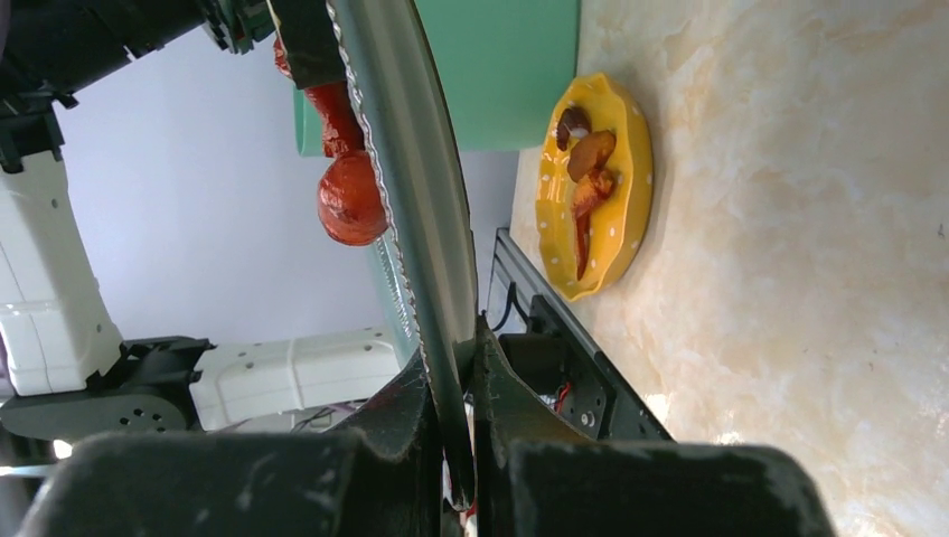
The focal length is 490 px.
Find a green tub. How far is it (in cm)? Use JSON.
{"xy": [503, 44], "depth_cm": 44.7}
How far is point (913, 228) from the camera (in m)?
0.182
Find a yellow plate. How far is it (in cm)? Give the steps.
Position in the image: (594, 94)
Endpoints: (581, 297), (608, 77)
Apparent size = √((608 - 581)² + (297 - 77)²) = 222 px
Physical size ≈ 18.0 cm
Depth = focal length × physical size / apparent size = 490 × 18.0 / 222 = 39.7 cm
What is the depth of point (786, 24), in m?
0.239
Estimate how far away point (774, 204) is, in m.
0.245
